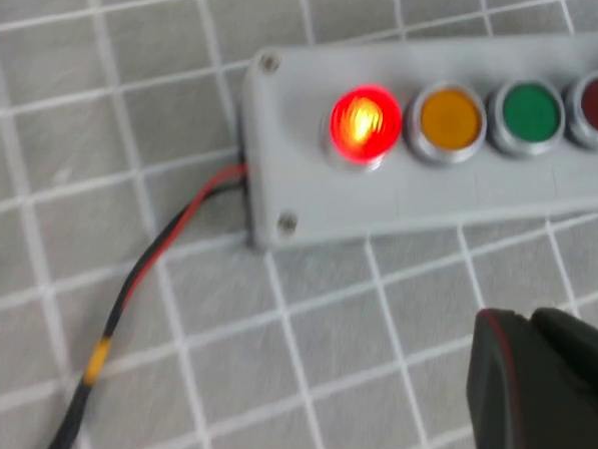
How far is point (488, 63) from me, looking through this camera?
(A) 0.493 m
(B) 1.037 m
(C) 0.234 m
(C)
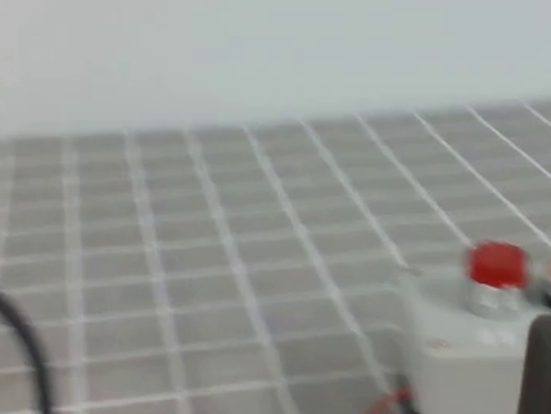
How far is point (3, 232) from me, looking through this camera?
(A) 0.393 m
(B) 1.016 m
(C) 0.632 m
(C)
